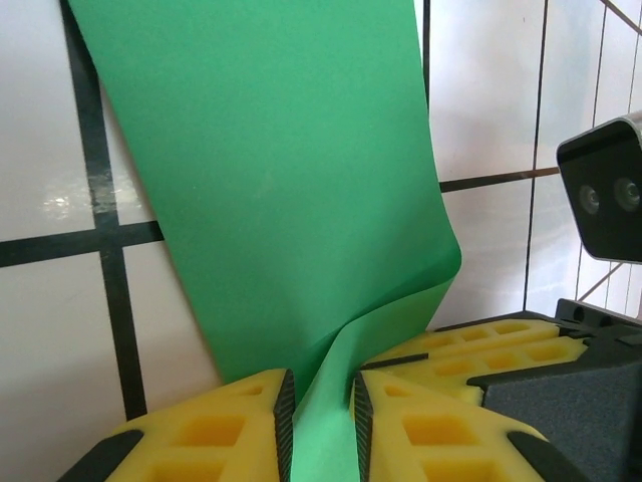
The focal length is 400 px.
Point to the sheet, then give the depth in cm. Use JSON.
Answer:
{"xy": [271, 181], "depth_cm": 9.2}

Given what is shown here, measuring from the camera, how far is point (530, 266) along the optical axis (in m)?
0.214

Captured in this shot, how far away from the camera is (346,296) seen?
115mm

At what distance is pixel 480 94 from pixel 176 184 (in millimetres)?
128

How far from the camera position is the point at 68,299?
67 millimetres

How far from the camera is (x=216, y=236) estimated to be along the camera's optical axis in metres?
0.085

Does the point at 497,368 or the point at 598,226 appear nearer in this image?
the point at 497,368

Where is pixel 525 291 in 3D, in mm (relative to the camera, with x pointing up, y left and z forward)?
(-26, -112, 215)

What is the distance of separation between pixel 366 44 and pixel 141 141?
0.068 metres

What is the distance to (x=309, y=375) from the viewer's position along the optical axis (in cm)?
10.8

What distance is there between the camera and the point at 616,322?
126 millimetres

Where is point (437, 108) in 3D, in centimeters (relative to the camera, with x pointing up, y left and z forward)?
(4.6, -4.1, 13.5)

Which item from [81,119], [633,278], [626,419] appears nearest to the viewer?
[81,119]

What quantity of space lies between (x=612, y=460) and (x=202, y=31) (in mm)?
129

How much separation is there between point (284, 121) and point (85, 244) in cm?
5.0

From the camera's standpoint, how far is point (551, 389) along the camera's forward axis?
0.090 meters

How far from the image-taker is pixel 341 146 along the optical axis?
106 millimetres
